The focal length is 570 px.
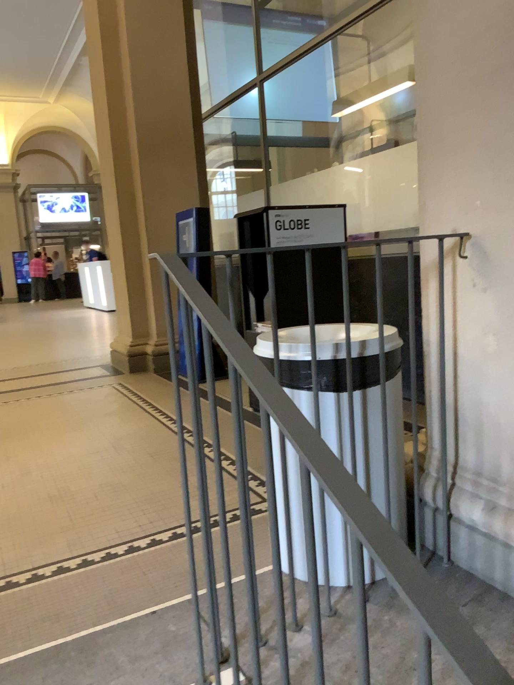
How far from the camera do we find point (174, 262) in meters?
1.19

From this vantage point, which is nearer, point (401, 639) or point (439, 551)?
point (401, 639)

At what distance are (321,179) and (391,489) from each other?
321cm

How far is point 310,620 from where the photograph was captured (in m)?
1.08

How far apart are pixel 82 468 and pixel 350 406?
172cm

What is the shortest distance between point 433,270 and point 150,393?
313cm

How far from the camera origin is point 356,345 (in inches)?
64.6

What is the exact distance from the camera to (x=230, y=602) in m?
1.32

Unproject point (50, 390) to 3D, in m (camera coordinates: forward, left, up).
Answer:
(4.73, 1.71, -0.41)

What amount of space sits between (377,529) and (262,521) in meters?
1.53

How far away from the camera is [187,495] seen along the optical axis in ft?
4.11

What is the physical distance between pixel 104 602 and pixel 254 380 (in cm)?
120

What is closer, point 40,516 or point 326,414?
point 326,414

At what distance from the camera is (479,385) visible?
66.5 inches

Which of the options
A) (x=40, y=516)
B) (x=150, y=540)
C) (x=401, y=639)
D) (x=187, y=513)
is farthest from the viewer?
(x=40, y=516)

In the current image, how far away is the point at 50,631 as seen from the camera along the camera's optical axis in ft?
5.17

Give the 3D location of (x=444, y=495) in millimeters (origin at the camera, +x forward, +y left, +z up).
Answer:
(1817, -591, -490)

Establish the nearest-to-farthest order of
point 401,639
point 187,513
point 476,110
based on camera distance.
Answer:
point 187,513, point 401,639, point 476,110

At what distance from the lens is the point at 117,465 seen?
2857mm

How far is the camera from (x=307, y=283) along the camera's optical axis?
9.80ft

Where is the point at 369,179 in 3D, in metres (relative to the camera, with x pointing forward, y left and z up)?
(3.83, -0.74, 1.08)

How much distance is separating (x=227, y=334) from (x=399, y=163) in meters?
3.11

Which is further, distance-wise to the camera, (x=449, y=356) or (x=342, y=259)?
(x=342, y=259)
